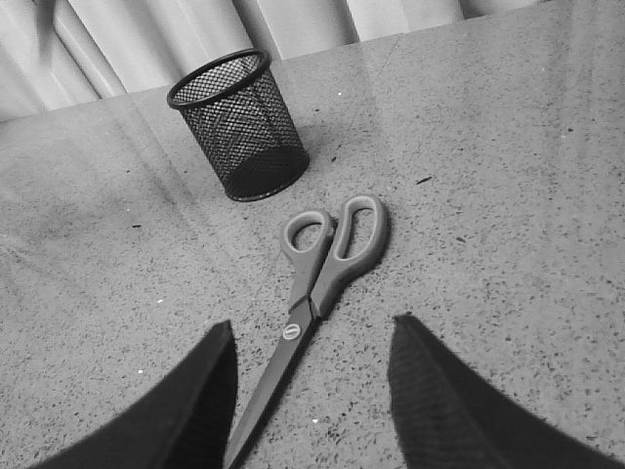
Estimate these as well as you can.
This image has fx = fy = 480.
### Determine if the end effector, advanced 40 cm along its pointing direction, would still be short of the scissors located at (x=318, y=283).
no

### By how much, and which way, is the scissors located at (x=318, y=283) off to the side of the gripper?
right: 0.3 cm

